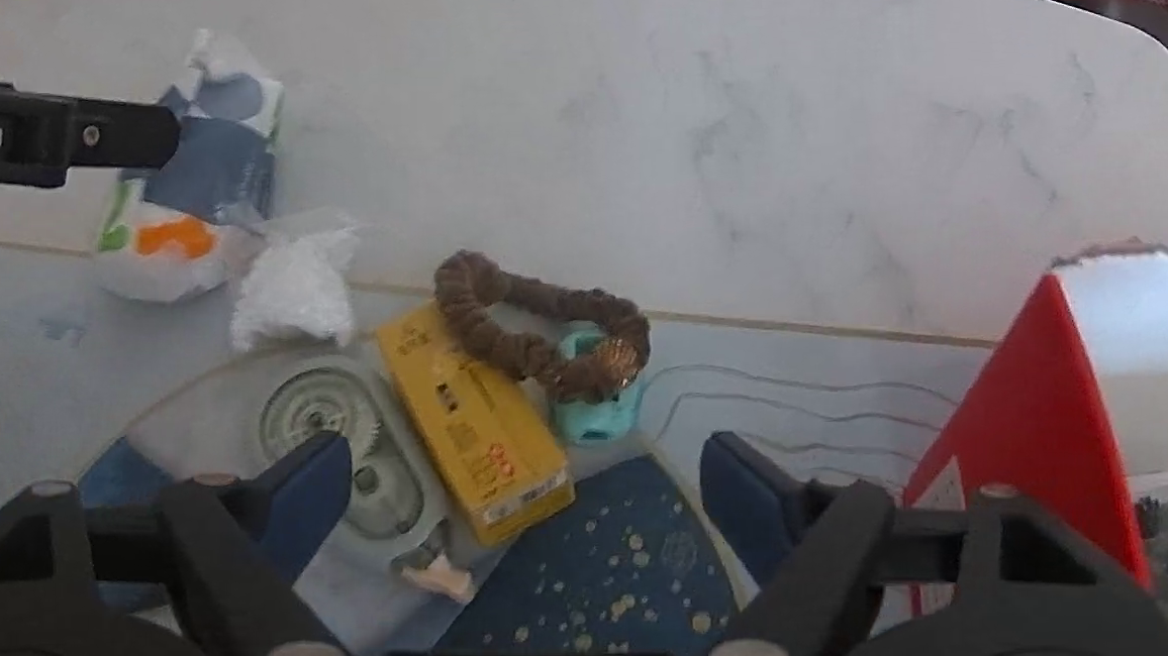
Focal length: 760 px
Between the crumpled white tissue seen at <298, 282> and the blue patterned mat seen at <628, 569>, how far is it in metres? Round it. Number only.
0.15

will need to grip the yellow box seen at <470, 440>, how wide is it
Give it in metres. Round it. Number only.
0.03

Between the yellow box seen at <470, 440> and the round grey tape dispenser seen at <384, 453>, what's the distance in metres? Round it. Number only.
0.04

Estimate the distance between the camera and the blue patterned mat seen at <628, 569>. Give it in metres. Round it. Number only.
0.21

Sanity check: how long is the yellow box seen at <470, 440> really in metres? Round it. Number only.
0.08

